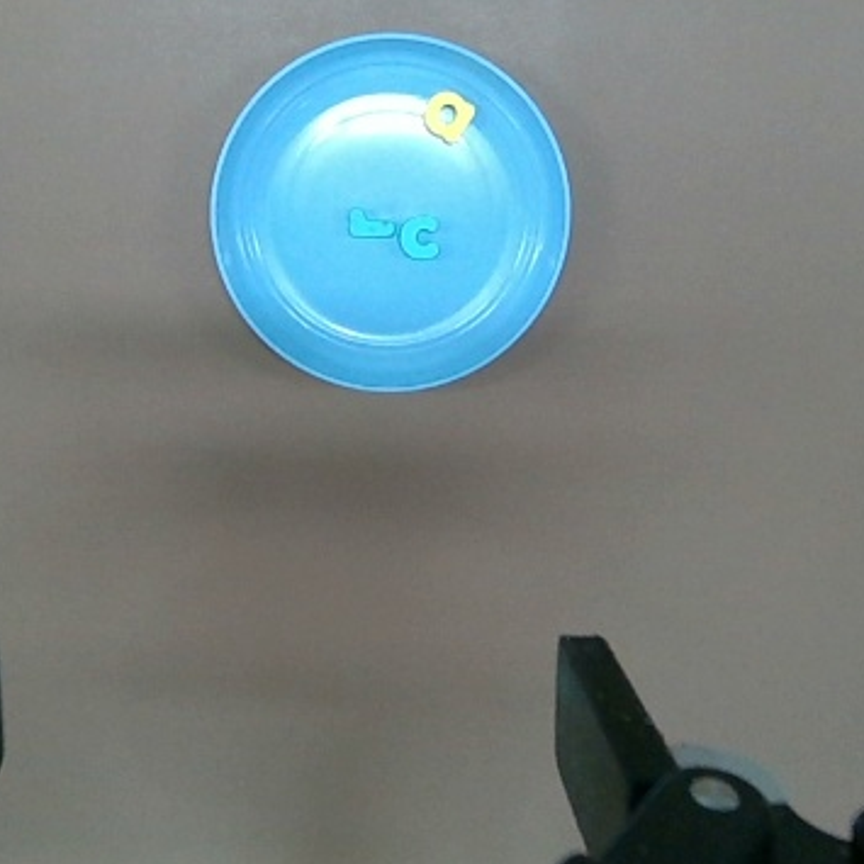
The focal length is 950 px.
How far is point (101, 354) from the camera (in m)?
0.56
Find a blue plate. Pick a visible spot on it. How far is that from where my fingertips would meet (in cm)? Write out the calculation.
Where the fingertips would meet: pixel (281, 656), depth ≈ 16.4 cm
Blue plate: pixel (390, 215), depth ≈ 53.7 cm
Ahead = object depth − fingertip depth = 53.7 − 16.4 = 37.3 cm
Right of the fingertips ≈ 3.8 cm
Down from the fingertips ≈ -11.0 cm
Total distance = √(ahead² + right² + down²) = √(37.3² + 3.8² + (-11.0)²) = 39.1 cm
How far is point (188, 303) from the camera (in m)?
0.55
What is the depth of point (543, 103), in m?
0.53
